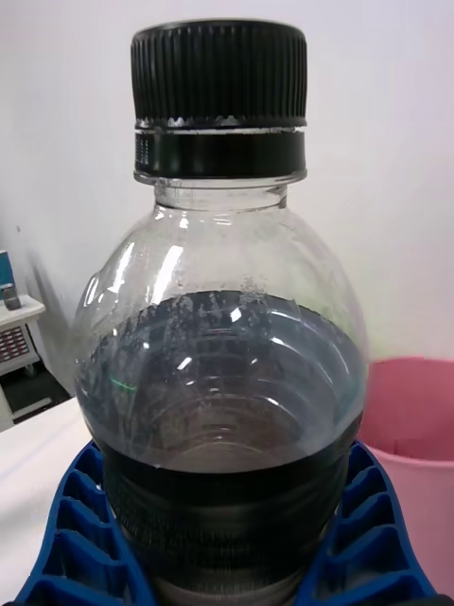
<question>what is distance of point (26, 386) to the camera</question>
<answer>about 115.3 inches</answer>
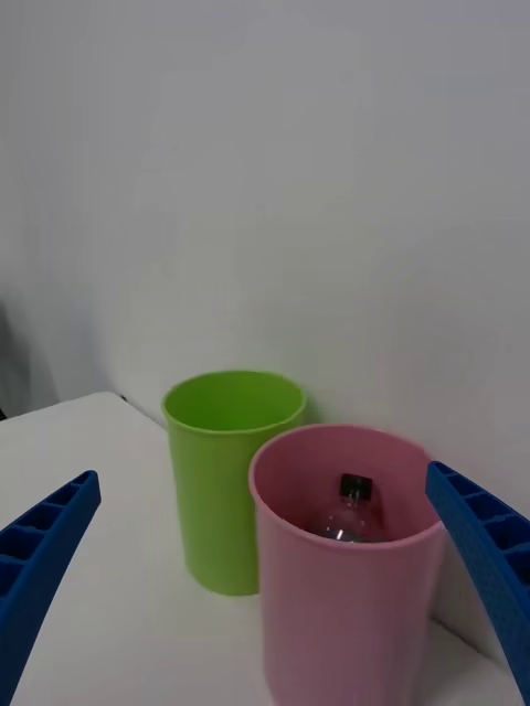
<question>what is distance of the pink bin seen at (342, 596) to the camera</question>
<answer>about 11.8 inches</answer>
